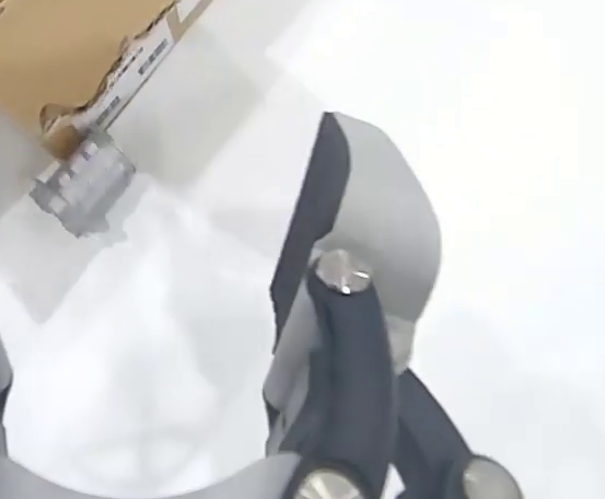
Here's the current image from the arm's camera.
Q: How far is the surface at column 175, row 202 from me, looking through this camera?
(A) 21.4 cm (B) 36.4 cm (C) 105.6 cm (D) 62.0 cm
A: B
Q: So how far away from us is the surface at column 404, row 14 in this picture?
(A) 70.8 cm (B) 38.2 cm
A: B
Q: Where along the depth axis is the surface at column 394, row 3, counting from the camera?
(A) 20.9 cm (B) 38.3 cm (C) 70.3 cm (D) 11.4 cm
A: B
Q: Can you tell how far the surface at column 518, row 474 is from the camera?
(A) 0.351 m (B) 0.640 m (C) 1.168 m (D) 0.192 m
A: A
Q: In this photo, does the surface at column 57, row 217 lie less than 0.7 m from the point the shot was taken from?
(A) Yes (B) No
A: A
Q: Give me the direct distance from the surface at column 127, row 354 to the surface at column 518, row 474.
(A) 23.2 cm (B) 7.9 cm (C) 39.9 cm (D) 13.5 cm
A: A
